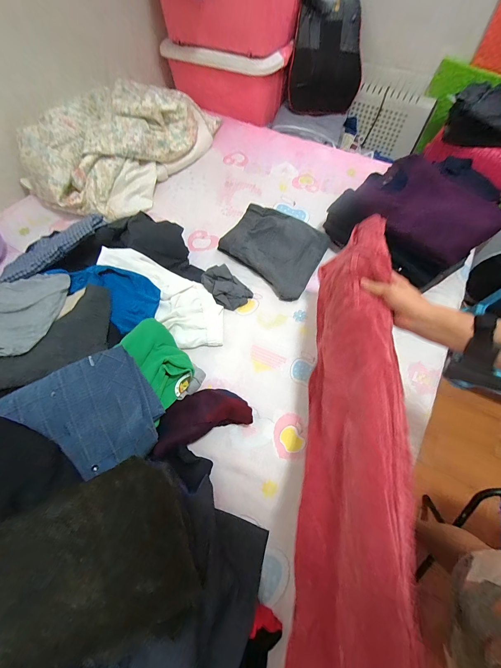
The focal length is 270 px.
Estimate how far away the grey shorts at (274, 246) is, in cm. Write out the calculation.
Opposite edges: (240, 218), (312, 275)
Physical span ≈ 28.5 cm
Apparent span = √((312 − 240)² + (275 − 218)²) = 92 px
Depth = focal length × physical span / apparent span = 270 × 28.5 / 92 = 83.6 cm
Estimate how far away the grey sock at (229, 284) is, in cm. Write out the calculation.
Opposite edges: (207, 269), (243, 306)
Physical span ≈ 14.8 cm
Apparent span = √((243 − 207)² + (306 − 269)²) = 52 px
Depth = focal length × physical span / apparent span = 270 × 14.8 / 52 = 76.8 cm
